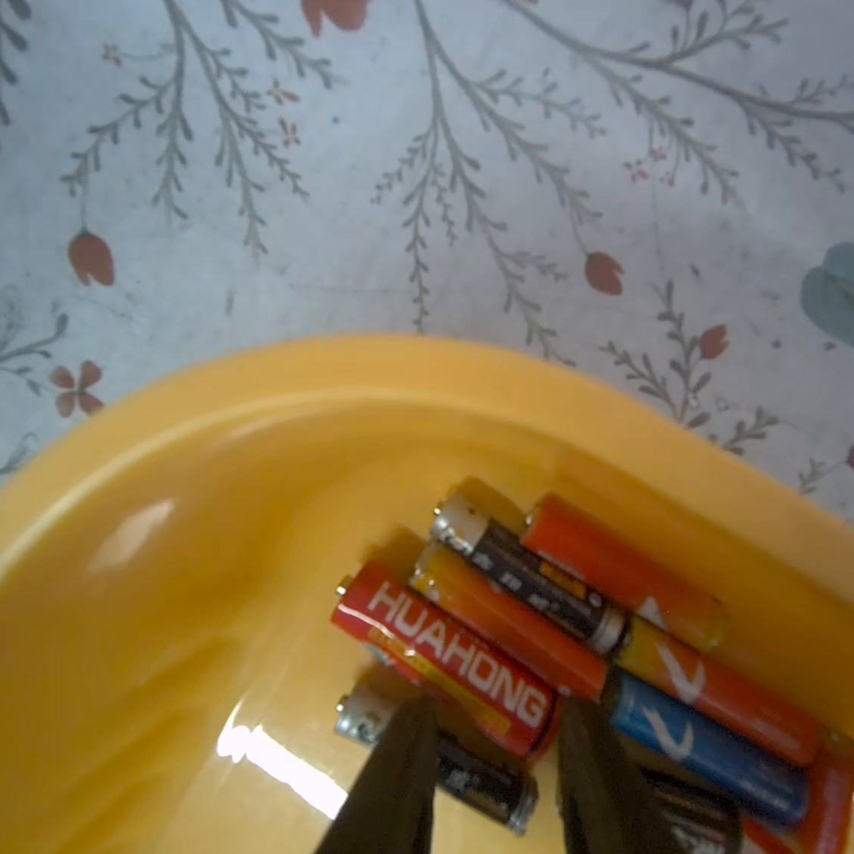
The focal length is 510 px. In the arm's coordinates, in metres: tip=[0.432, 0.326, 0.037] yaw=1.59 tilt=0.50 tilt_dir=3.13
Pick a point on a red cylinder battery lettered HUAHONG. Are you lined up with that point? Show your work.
Red cylinder battery lettered HUAHONG: at (451, 662)
Spot straight below the gripper: (499, 731)
Error right in the image ≈ -0.010 m
Error up in the image ≈ 0.012 m
Image right, in the arm's axes = (cos(yaw), sin(yaw)) = (cos(1.59), sin(1.59)) = (-0.019, 1.000)
Image up, in the arm's axes = (-sin(yaw), cos(yaw)) = (-1.000, -0.019)
Move = error right · image right + error up · image up = -0.010 · (-0.019, 1.000) + 0.012 · (-1.000, -0.019) = (-0.012, -0.010) m
Goal = tip + move = (0.432, 0.326) + (-0.012, -0.010) = (0.420, 0.316) m
Distance to move = √((-0.012)² + (-0.010)²) = 0.016 m
Lined up (within 0.02 m)? 0.016 < 0.02, so yes
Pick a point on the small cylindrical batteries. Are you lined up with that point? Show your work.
Small cylindrical batteries: at (566, 656)
Spot straight below the gripper: (499, 731)
Error right in the image ≈ 0.013 m
Error up in the image ≈ 0.013 m
Image right, in the arm's axes = (cos(yaw), sin(yaw)) = (cos(1.59), sin(1.59)) = (-0.019, 1.000)
Image up, in the arm's axes = (-sin(yaw), cos(yaw)) = (-1.000, -0.019)
Move = error right · image right + error up · image up = 0.013 · (-0.019, 1.000) + 0.013 · (-1.000, -0.019) = (-0.013, 0.013) m
Goal = tip + move = (0.432, 0.326) + (-0.013, 0.013) = (0.419, 0.339) m
Distance to move = √((-0.013)² + 0.013²) = 0.018 m
Lined up (within 0.02 m)? 0.018 < 0.02, so yes
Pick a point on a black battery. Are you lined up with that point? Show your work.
Black battery: at (477, 779)
Spot straight below the gripper: (499, 731)
Error right in the image ≈ -0.004 m
Error up in the image ≈ -0.010 m
Image right, in the arm's axes = (cos(yaw), sin(yaw)) = (cos(1.59), sin(1.59)) = (-0.019, 1.000)
Image up, in the arm's axes = (-sin(yaw), cos(yaw)) = (-1.000, -0.019)
Move = error right · image right + error up · image up = -0.004 · (-0.019, 1.000) + (-0.010) · (-1.000, -0.019) = (0.010, -0.004) m
Goal = tip + move = (0.432, 0.326) + (0.010, -0.004) = (0.442, 0.322) m
Distance to move = √(0.010² + (-0.004)²) = 0.011 m
Lined up (within 0.02 m)? 0.011 < 0.02, so yes
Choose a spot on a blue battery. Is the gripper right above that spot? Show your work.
Blue battery: at (704, 745)
Spot straight below the gripper: (499, 731)
Error right in the image ≈ 0.039 m
Error up in the image ≈ -0.004 m
Image right, in the arm's axes = (cos(yaw), sin(yaw)) = (cos(1.59), sin(1.59)) = (-0.019, 1.000)
Image up, in the arm's axes = (-sin(yaw), cos(yaw)) = (-1.000, -0.019)
Move = error right · image right + error up · image up = 0.039 · (-0.019, 1.000) + (-0.004) · (-1.000, -0.019) = (0.003, 0.039) m
Goal = tip + move = (0.432, 0.326) + (0.003, 0.039) = (0.435, 0.365) m
Distance to move = √(0.003² + 0.039²) = 0.039 m
Lined up (within 0.02 m)? 0.039 ≥ 0.02, so no
